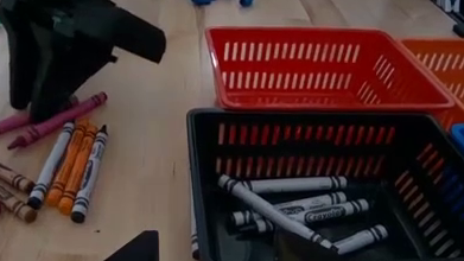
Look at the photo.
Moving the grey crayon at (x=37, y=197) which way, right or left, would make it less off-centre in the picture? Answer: right
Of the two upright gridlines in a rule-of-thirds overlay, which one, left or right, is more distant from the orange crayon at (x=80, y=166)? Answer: right
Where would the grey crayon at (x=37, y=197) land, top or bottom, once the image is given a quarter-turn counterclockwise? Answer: bottom
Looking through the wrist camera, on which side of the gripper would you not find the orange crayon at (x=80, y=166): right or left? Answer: right
